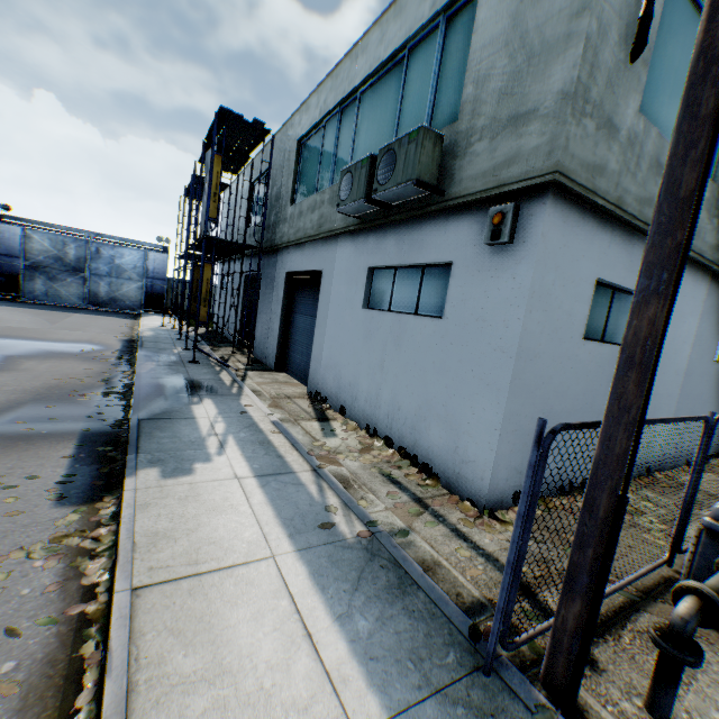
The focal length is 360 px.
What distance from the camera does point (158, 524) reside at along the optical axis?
14.0 ft

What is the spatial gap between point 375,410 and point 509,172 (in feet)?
17.2

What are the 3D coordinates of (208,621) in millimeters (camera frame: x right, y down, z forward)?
(-1304, 2263, 3102)

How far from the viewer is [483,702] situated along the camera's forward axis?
277cm

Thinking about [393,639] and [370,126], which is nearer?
[393,639]

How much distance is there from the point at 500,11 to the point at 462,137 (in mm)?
1799

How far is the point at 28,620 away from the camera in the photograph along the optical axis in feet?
10.1

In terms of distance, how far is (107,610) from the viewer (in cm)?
321

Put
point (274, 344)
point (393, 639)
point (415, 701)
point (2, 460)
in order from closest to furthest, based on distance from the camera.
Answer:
point (415, 701)
point (393, 639)
point (2, 460)
point (274, 344)

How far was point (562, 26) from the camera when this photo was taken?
479 cm

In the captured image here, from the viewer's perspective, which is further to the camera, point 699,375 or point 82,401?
point 699,375

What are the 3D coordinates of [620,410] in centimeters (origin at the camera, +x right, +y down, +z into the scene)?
(190, 37, 262)

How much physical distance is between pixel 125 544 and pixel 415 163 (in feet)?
22.1

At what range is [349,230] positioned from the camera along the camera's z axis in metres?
9.66

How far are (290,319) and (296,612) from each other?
11.8 m

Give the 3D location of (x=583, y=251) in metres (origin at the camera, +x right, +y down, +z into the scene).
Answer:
(3.51, -1.70, 5.62)

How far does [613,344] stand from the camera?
6.97 meters

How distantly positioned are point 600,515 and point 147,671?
11.6 feet

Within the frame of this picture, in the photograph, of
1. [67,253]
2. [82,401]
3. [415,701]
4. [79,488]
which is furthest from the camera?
[67,253]

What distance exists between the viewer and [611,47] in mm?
4820

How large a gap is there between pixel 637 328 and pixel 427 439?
180 inches

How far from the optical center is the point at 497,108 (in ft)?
18.4

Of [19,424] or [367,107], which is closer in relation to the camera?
[19,424]
